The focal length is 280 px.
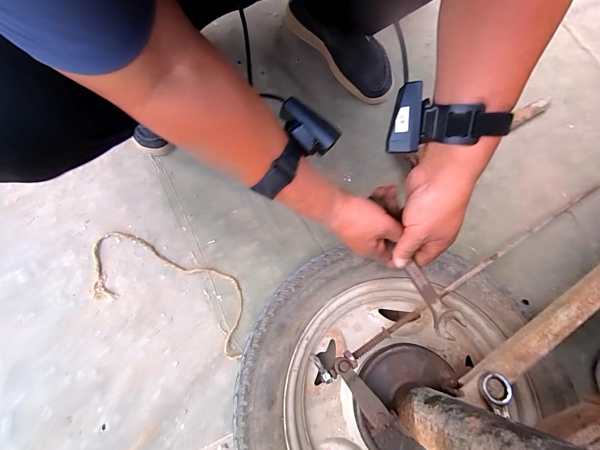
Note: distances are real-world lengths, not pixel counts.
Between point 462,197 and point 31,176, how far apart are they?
0.388 metres

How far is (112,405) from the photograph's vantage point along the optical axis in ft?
1.412

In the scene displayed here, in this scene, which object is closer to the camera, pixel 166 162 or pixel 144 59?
pixel 144 59

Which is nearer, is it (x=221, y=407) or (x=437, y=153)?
(x=437, y=153)

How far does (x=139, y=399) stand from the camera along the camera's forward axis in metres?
0.427

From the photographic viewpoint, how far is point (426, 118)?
0.287 meters

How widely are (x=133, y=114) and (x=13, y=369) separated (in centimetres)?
50.4

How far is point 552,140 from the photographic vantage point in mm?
523

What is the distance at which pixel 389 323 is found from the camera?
16.65 inches

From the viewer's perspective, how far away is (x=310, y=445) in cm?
35.8

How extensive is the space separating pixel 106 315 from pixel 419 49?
0.775m

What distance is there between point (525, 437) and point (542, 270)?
1.396 feet

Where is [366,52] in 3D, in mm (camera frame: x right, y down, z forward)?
(122, -317, 515)

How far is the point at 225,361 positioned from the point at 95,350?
211 millimetres

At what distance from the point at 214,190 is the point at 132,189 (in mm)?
151

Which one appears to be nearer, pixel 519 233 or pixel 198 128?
pixel 198 128

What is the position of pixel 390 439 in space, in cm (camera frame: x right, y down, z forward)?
(10.7, 25.4, 33.3)

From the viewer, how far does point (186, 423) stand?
0.432m

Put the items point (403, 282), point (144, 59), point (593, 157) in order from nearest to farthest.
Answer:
point (144, 59), point (403, 282), point (593, 157)

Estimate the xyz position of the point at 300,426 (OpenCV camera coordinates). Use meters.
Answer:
(0.000, 0.257, 0.357)

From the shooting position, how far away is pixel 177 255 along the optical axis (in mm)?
484

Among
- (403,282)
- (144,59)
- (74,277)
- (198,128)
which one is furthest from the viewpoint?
(74,277)

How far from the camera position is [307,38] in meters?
0.551
